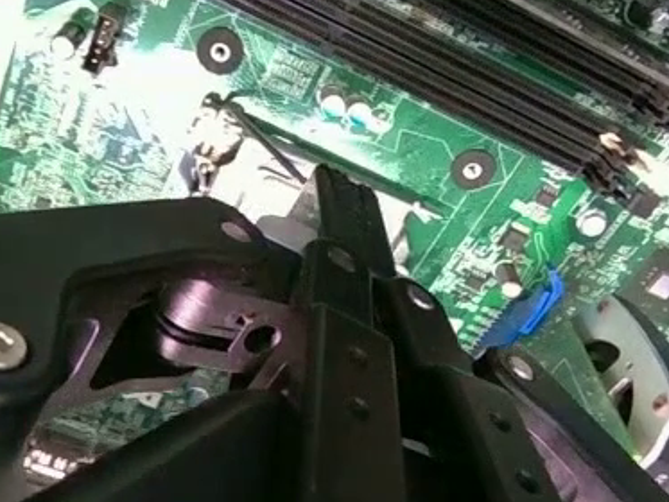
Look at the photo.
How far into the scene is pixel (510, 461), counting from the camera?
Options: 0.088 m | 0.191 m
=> 0.088 m
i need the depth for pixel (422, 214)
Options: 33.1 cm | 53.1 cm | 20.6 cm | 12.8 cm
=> 20.6 cm
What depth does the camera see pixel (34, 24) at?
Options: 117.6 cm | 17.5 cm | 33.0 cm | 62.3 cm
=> 17.5 cm
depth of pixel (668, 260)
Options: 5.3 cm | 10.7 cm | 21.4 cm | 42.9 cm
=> 21.4 cm
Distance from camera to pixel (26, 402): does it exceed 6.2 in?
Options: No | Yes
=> No
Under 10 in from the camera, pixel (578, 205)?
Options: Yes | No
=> Yes
